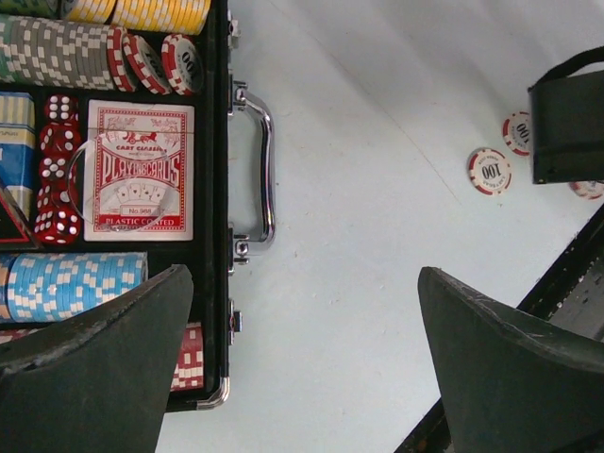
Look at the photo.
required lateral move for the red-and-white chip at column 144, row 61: left
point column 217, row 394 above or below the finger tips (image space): below
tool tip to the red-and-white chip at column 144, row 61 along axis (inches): 6.3
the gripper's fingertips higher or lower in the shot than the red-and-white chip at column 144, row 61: lower
